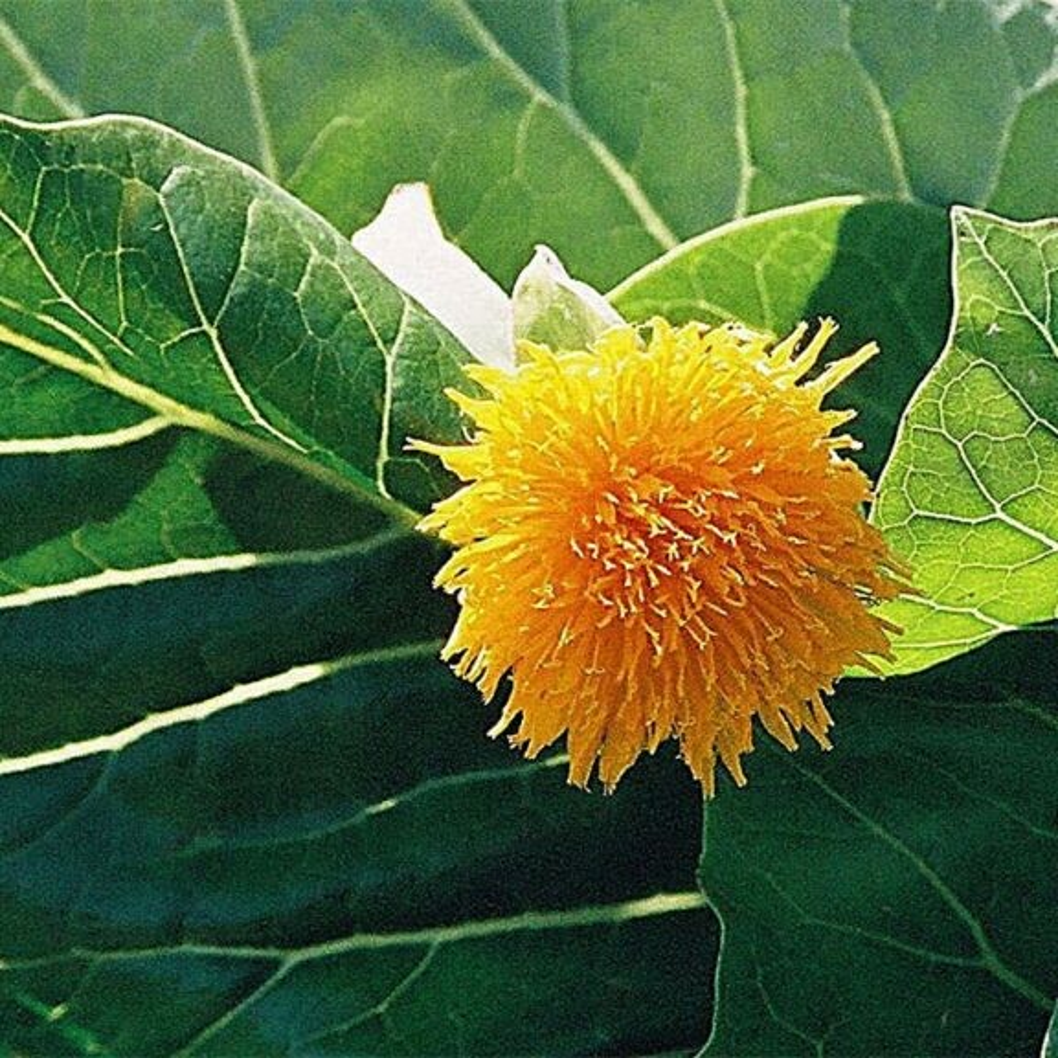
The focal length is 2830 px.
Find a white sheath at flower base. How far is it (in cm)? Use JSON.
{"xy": [439, 274], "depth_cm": 31.1}
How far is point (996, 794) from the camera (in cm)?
30.2
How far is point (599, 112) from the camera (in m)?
0.332
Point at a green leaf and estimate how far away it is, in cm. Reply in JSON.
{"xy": [816, 283], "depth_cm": 31.6}
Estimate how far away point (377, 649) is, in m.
0.314
